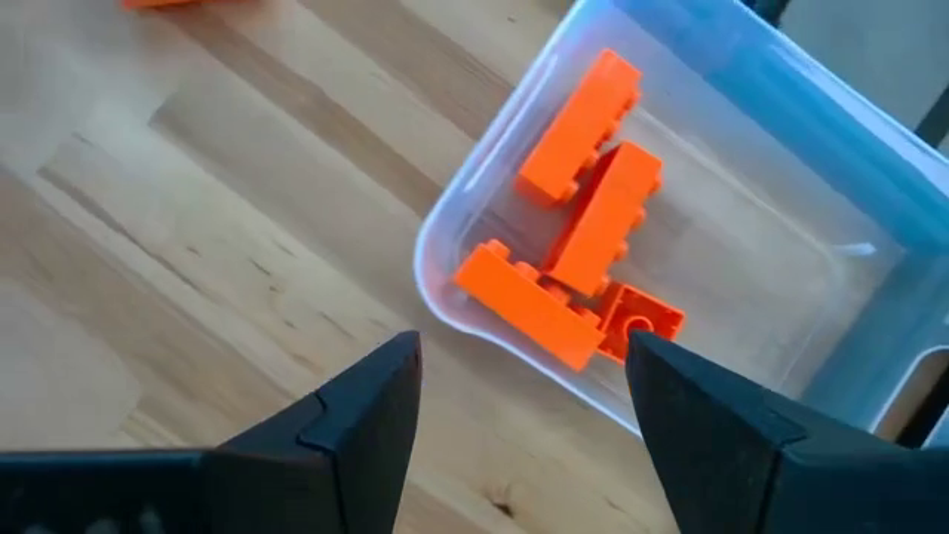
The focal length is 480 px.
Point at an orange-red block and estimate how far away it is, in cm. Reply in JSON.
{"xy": [528, 303], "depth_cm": 19.9}
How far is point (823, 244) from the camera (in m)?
0.244
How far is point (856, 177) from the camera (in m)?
0.233
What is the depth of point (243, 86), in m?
0.221
